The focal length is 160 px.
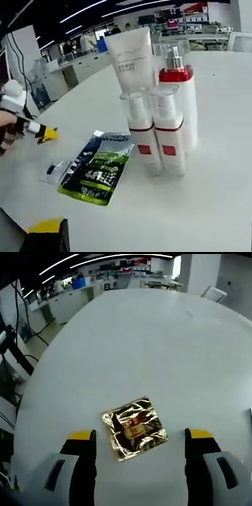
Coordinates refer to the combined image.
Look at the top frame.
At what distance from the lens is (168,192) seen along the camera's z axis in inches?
7.36

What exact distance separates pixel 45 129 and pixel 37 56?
4.265 m

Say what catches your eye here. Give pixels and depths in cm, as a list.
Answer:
- red collar (175,76): 17.1 cm
- white tube (133,56): 18.8 cm

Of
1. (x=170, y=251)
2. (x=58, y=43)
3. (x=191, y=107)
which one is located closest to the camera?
(x=170, y=251)

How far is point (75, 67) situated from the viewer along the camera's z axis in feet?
9.850

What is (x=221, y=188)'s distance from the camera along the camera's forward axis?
163 millimetres

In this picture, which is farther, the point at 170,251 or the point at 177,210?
the point at 177,210

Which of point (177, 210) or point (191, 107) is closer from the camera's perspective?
point (177, 210)

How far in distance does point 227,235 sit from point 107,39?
27.1 cm

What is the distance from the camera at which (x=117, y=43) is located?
0.187 meters

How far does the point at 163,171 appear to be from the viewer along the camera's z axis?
208mm

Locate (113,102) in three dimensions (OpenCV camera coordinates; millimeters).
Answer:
(-39, -71, 487)

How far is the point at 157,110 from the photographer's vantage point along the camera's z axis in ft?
0.527

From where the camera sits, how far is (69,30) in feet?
15.684

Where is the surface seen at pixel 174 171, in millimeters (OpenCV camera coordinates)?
(62, 59, 198)

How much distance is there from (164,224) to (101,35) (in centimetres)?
605.0

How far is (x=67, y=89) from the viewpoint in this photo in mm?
3702

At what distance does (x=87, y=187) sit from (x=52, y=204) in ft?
0.246
